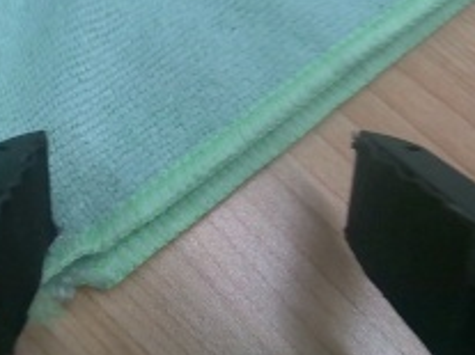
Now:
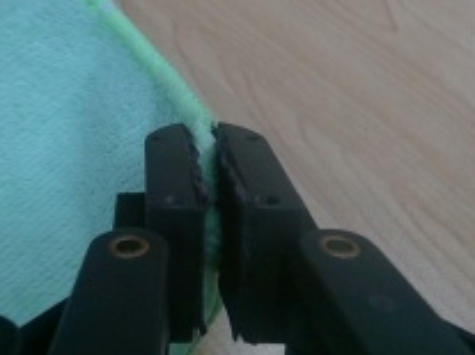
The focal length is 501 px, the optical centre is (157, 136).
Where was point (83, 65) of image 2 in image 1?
out of view
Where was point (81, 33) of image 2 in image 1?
out of view
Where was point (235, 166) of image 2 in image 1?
on the gripper
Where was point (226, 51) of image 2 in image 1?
out of view
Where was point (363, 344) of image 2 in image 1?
on the gripper
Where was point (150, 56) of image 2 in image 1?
out of view
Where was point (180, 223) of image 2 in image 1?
on the gripper
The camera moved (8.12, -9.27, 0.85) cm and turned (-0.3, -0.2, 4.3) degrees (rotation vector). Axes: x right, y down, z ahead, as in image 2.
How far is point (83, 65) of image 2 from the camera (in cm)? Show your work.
Match in image 1: out of view, so can't triangulate
Estimated depth: about 14.6 cm
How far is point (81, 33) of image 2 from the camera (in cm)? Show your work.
Match in image 1: out of view, so can't triangulate
Estimated depth: about 15.2 cm
